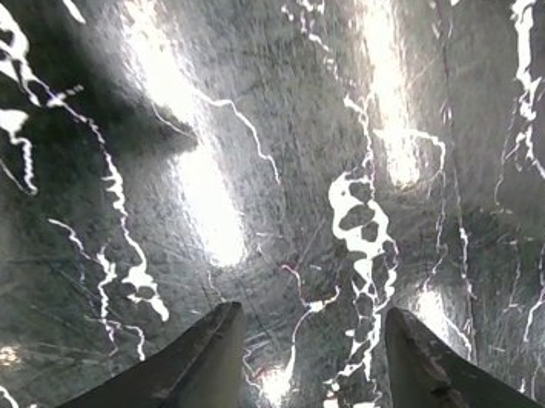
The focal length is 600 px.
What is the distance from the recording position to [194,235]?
230mm

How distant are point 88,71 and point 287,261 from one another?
0.347 ft

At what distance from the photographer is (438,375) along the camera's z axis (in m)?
0.095

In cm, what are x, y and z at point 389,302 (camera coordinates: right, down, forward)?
(5.5, 4.7, 27.8)

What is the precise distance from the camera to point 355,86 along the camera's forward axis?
0.769 ft

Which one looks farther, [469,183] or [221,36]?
[469,183]

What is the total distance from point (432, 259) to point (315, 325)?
0.064 metres

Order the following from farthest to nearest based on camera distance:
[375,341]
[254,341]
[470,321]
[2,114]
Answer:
[470,321] > [375,341] > [254,341] > [2,114]

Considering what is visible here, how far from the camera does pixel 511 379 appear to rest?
33.3 centimetres

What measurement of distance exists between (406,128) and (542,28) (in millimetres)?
78

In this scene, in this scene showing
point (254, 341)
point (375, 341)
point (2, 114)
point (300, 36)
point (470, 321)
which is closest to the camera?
point (2, 114)

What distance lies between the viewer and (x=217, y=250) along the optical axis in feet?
0.773

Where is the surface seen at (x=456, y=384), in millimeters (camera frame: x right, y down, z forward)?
(29, 28, 90)

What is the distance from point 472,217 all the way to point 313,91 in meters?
0.106

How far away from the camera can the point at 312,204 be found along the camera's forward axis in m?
0.245

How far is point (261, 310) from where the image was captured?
0.829 feet

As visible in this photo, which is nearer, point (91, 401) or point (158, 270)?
point (91, 401)

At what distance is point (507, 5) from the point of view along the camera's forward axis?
0.248 metres

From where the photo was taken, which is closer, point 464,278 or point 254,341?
point 254,341

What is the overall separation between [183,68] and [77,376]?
123 mm

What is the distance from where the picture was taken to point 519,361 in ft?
1.082

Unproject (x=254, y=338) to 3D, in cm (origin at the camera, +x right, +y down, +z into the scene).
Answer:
(-0.8, 5.8, 25.6)

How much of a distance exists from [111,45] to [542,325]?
0.888 feet
